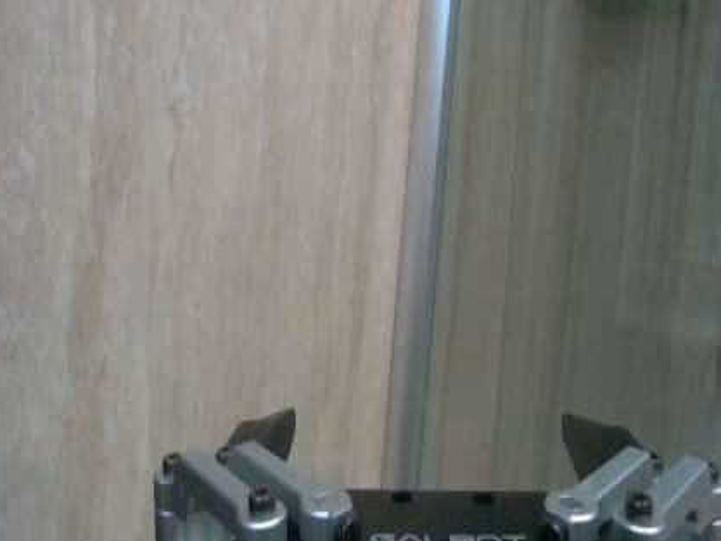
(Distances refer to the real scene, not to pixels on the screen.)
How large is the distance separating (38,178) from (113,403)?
5.37 inches

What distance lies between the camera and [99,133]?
1.329ft

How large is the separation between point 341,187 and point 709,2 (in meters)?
0.423

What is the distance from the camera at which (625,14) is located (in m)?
0.610

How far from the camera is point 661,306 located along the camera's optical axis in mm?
582

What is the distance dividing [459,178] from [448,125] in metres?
0.054

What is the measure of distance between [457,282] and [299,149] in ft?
0.831

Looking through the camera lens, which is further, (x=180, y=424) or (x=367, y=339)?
(x=367, y=339)

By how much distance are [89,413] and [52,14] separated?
208mm

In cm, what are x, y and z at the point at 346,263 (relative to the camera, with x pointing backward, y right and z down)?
(-64.2, -1.4, -0.6)

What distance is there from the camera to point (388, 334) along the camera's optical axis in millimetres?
725

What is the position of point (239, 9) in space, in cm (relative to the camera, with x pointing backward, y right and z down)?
(-48.5, -10.3, -16.8)

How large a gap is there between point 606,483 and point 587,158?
55.1 cm

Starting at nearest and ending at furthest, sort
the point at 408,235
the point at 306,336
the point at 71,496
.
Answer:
the point at 71,496, the point at 306,336, the point at 408,235

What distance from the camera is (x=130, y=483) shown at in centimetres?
45.8

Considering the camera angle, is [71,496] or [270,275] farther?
[270,275]

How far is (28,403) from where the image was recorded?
1.285 ft

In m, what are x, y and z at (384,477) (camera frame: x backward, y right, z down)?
(-0.734, 0.033, 0.201)

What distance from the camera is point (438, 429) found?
72.0 cm

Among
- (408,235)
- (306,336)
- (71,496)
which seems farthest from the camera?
(408,235)

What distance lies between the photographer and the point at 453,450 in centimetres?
71.0

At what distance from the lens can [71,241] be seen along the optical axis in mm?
400

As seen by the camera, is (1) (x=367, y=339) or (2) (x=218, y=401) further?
(1) (x=367, y=339)
